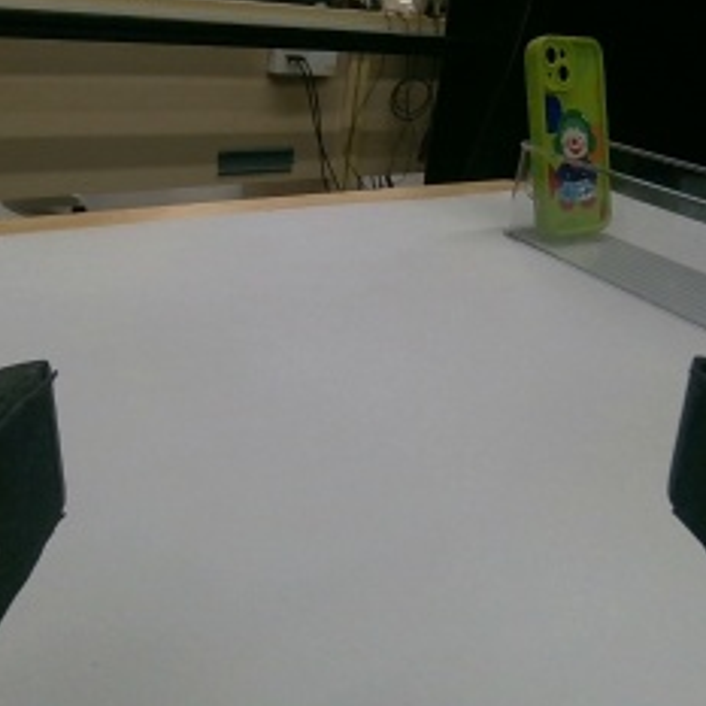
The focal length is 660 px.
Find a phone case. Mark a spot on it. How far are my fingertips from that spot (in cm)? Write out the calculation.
Where the fingertips would meet: at (351, 389), depth ≈ 11.4 cm
Phone case: at (565, 59), depth ≈ 50.2 cm
Ahead = object depth - fingertip depth = 50.2 - 11.4 = 38.8 cm
Right of the fingertips ≈ 19.7 cm
Down from the fingertips ≈ -22.7 cm
Straight-line distance = sqrt(ahead^2 + right^2 + down^2) = sqrt(38.8^2 + 19.7^2 + (-22.7)^2) = 49.1 cm
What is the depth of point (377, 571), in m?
0.21
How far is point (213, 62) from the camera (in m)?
1.50
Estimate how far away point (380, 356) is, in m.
0.34
